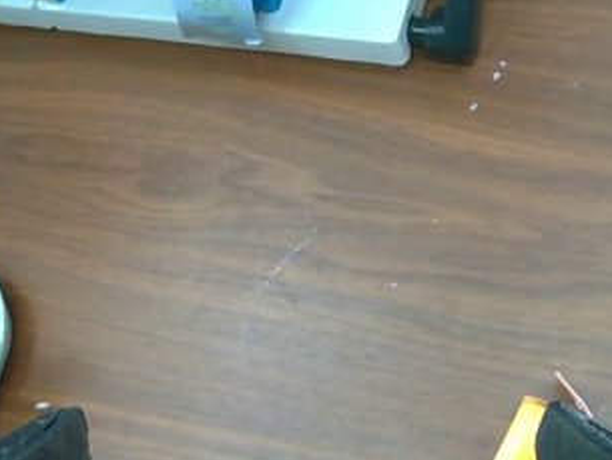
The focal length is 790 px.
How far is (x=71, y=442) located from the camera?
13.7 centimetres

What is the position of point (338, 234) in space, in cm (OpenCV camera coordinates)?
(1.6, 0.3, 40.5)

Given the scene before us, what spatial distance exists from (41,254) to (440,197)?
0.234 metres

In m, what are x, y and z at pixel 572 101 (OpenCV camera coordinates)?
(0.128, -0.061, 0.386)

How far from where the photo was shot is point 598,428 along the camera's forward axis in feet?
0.403

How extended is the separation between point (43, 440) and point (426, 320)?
10.70 inches

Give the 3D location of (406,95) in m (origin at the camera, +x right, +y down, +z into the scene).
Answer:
(0.052, -0.068, 0.417)

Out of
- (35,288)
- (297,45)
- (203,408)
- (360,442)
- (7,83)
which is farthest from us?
(7,83)

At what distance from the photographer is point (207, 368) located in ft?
1.330

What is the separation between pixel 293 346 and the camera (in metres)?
0.394

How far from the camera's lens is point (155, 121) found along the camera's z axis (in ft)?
1.525

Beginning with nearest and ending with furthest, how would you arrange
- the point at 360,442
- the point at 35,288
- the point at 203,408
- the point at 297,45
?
the point at 360,442 → the point at 203,408 → the point at 297,45 → the point at 35,288

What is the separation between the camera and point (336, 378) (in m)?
0.381

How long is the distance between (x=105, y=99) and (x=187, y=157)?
0.238 ft

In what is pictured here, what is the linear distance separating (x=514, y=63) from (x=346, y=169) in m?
0.098

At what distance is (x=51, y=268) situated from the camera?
0.458m

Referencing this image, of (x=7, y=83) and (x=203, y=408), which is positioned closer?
(x=203, y=408)

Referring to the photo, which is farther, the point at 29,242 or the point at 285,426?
the point at 29,242

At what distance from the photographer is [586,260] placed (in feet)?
1.182

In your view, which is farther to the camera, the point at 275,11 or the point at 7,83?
the point at 7,83

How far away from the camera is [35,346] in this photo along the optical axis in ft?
1.461

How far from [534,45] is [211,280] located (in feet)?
0.664
